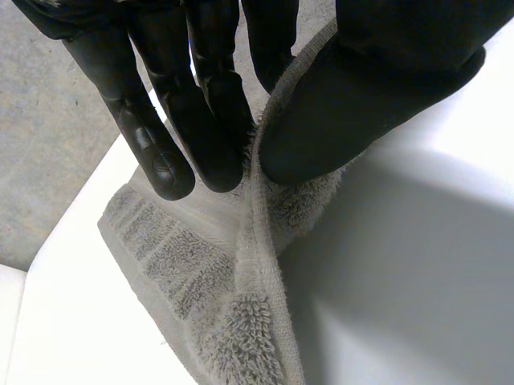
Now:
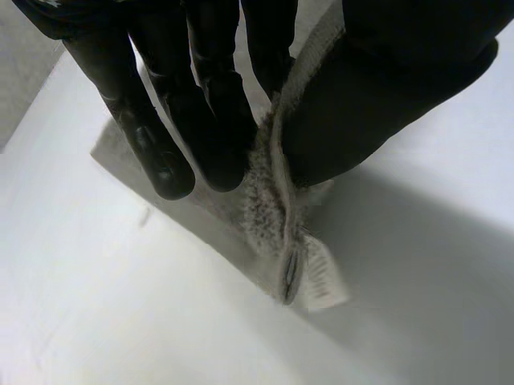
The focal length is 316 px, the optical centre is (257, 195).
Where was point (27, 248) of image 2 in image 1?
[53, 334]
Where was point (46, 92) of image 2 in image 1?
[106, 163]
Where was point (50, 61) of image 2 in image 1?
[114, 134]
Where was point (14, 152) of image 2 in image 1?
[69, 221]
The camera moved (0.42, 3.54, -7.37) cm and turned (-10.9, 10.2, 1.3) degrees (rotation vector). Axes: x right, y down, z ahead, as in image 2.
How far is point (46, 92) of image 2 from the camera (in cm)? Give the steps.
Match in image 1: (106, 163)
Lens distortion: small
With the camera's turn undone = (106, 163) rotated by (10.9, -10.2, -1.3) degrees = (20, 97)
Shift in x = 20 - 46 = -26 px
Pixels from centre = 20 - 257 = -237 px
Depth = (focal length × move right - pixels from centre × move ahead) / shift = (316 × 0.42 - (-237) × (-7.37)) / (-26) = (132.72 - 1746.69) / (-26) = -1613.97 / (-26) = 62.1 cm
